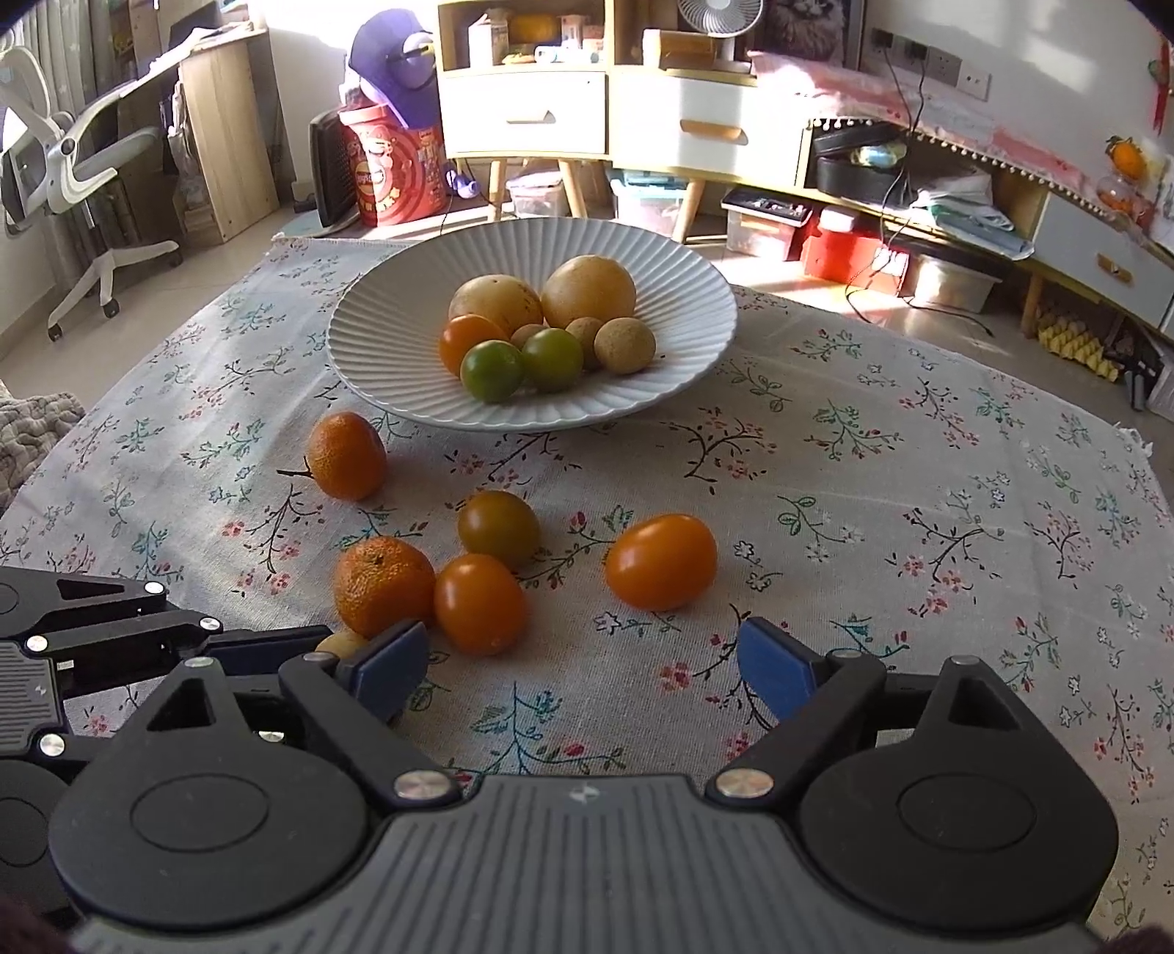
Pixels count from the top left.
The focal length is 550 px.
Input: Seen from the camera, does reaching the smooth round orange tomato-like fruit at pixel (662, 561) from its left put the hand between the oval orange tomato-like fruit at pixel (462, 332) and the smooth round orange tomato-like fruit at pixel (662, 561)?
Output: Yes
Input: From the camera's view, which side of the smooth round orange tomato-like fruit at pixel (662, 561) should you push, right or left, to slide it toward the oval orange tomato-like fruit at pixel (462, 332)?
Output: Right
